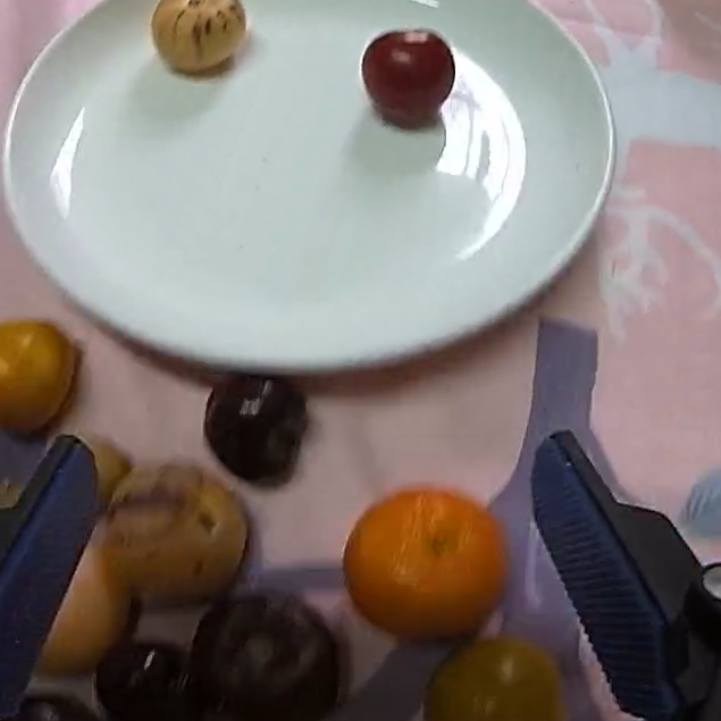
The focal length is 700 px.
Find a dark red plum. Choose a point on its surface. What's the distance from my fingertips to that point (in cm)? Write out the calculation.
Where the fingertips would meet: at (324, 454), depth ≈ 12.9 cm
Dark red plum: at (409, 75), depth ≈ 28.2 cm
Ahead = object depth - fingertip depth = 28.2 - 12.9 = 15.3 cm
Right of the fingertips ≈ 3.6 cm
Down from the fingertips ≈ -11.4 cm
Straight-line distance = √(ahead² + right² + down²) = √(15.3² + 3.6² + (-11.4)²) = 19.4 cm
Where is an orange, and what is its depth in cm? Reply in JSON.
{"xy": [422, 558], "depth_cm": 17.0}
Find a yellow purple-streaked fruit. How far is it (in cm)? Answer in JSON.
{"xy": [199, 30], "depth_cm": 30.4}
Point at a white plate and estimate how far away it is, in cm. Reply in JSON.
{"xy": [216, 249], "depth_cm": 26.8}
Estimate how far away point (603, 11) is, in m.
0.36
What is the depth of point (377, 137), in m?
0.30
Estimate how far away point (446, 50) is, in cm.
28.3
